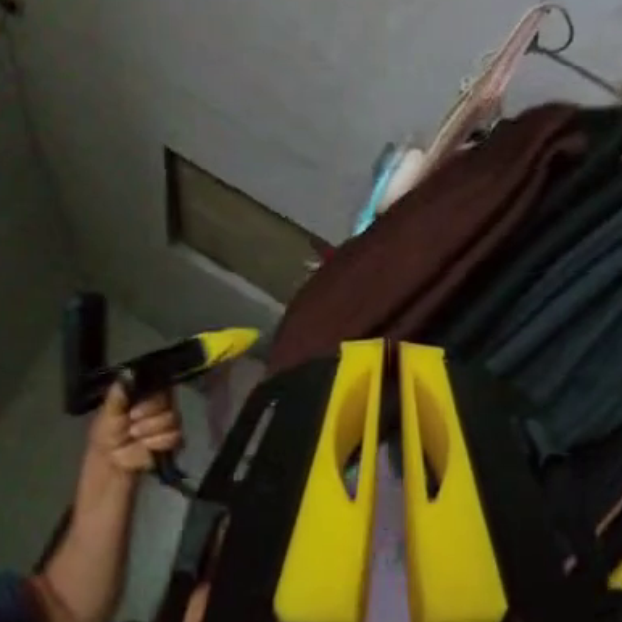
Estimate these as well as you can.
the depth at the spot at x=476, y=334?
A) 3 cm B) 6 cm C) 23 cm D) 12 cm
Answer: C)
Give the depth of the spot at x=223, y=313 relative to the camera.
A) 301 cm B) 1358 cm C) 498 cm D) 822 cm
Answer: A)
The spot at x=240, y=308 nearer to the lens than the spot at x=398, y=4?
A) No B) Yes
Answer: A)
